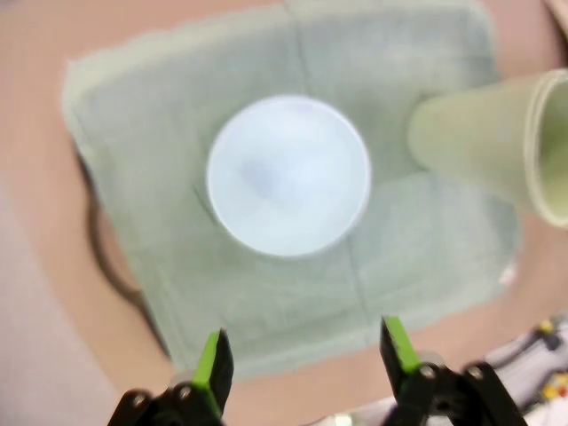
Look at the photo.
- distance from camera to the green mat at (x=399, y=257): 0.294 m
- the pale blue bowl at (x=288, y=175)-the light green tumbler at (x=493, y=152) closer to camera: the light green tumbler
- estimated 3D distance, the light green tumbler at (x=493, y=152) to the pale blue bowl at (x=288, y=175): 0.147 m
- how much farther the spot at (x=200, y=280) is than the spot at (x=91, y=177): 0.043 m
